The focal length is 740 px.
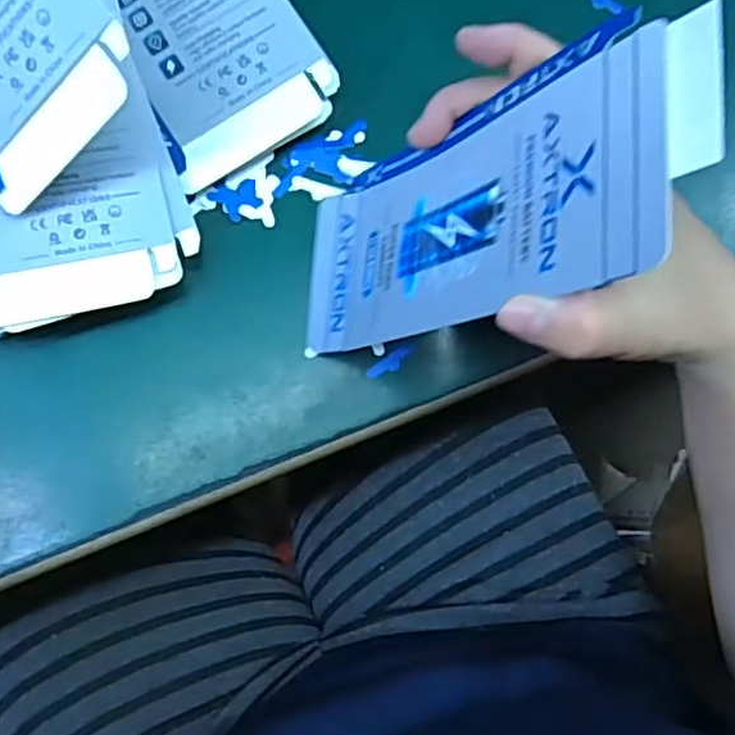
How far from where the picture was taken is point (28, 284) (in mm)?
297

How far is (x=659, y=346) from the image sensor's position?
0.26 metres

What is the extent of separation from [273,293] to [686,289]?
17.6 centimetres

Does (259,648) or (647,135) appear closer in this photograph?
(647,135)

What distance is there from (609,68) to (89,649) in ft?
1.31

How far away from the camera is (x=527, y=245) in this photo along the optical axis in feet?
0.82

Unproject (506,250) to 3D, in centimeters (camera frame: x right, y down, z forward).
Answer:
(4.8, -4.0, 26.0)

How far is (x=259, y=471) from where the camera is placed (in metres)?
0.33

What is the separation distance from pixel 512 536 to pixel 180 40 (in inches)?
12.72

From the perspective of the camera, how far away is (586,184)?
0.23m

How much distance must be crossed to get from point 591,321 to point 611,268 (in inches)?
0.78

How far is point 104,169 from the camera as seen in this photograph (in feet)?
1.03

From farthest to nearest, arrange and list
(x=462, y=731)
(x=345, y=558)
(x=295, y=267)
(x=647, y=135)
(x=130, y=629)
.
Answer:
(x=345, y=558) > (x=130, y=629) > (x=295, y=267) > (x=462, y=731) > (x=647, y=135)

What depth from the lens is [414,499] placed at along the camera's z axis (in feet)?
1.51

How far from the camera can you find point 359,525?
0.47 meters

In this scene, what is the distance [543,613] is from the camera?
0.43 m

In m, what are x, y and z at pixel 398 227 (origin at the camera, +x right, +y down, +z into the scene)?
(0.013, -0.060, 0.318)

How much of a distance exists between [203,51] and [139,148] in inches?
2.31

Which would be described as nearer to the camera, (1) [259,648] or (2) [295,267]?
(2) [295,267]

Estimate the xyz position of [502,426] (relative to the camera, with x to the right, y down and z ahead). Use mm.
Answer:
(85, 37, 470)

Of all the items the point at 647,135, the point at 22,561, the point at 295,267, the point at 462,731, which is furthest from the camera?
the point at 295,267

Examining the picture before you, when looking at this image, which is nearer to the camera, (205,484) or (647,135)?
(647,135)

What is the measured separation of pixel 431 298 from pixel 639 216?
9.3 cm
